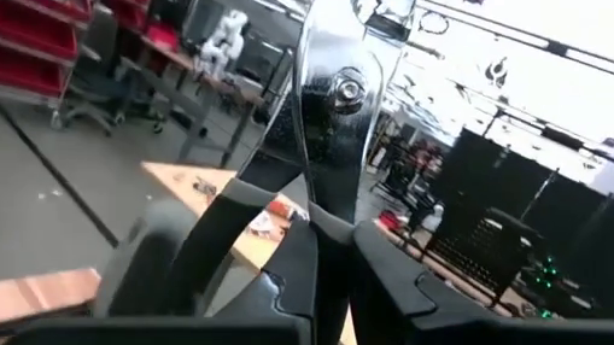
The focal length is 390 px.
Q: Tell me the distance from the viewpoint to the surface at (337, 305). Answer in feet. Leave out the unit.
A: 0.3
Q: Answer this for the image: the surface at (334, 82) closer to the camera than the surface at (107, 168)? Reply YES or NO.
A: YES
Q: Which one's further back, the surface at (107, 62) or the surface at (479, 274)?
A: surface at (107, 62)
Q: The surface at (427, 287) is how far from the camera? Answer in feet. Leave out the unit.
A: 0.2
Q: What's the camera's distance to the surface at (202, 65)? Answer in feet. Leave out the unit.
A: 10.6
